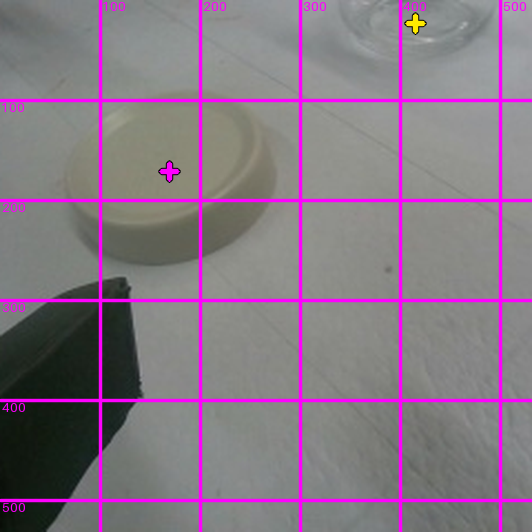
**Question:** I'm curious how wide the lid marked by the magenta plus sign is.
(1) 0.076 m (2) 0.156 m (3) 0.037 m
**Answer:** (1)

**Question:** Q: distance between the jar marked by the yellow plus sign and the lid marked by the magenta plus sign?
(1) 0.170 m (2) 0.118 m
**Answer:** (1)

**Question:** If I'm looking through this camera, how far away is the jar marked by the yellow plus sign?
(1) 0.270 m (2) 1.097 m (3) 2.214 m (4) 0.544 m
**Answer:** (1)

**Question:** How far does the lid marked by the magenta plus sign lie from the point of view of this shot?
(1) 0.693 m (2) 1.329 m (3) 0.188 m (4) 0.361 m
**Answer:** (3)

